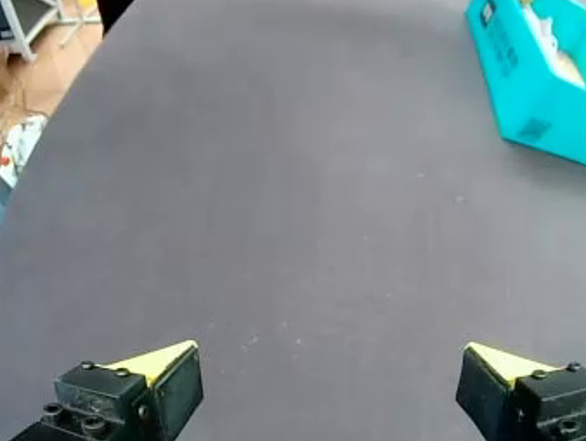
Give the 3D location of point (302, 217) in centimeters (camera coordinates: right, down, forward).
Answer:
(1.0, -0.3, 38.3)

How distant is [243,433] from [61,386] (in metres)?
0.262

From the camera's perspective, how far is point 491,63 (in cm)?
49.9

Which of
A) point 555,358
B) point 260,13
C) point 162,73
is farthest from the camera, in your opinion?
point 260,13

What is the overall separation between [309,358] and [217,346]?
85mm

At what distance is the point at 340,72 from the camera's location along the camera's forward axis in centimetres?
48.8

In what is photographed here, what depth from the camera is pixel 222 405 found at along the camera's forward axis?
29.6 cm

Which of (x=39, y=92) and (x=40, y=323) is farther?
(x=39, y=92)

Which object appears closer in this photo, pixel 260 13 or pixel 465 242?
pixel 465 242

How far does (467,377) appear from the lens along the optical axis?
0.102 m

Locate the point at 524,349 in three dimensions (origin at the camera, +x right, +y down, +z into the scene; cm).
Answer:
(25.5, 14.7, 33.0)

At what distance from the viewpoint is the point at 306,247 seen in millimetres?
369

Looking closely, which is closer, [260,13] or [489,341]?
[489,341]

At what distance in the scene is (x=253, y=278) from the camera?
35.1 cm

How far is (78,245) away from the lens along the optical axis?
0.348 meters

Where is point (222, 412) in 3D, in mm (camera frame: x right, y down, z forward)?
(-67, 171, 292)

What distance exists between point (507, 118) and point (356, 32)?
0.279 metres

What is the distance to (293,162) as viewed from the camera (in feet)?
1.354

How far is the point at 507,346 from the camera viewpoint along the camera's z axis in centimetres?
33.2

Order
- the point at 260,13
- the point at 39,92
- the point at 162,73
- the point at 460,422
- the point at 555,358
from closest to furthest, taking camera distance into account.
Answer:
the point at 460,422
the point at 555,358
the point at 162,73
the point at 260,13
the point at 39,92

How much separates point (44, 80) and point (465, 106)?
1878 millimetres

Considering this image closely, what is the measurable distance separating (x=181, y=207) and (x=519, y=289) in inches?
15.48

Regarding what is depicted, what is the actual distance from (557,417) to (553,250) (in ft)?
1.422
